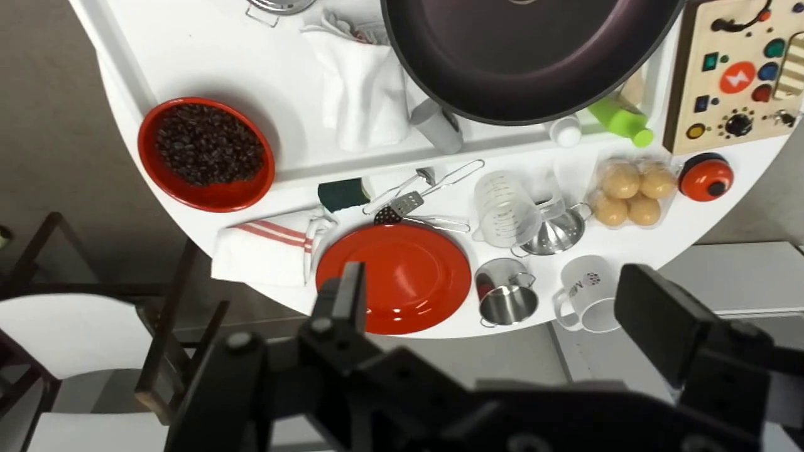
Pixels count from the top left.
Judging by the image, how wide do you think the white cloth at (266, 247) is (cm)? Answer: 11.1
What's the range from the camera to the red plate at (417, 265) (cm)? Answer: 74.5
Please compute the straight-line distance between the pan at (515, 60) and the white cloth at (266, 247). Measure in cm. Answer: 43.5
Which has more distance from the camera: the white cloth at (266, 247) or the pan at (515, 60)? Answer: white cloth
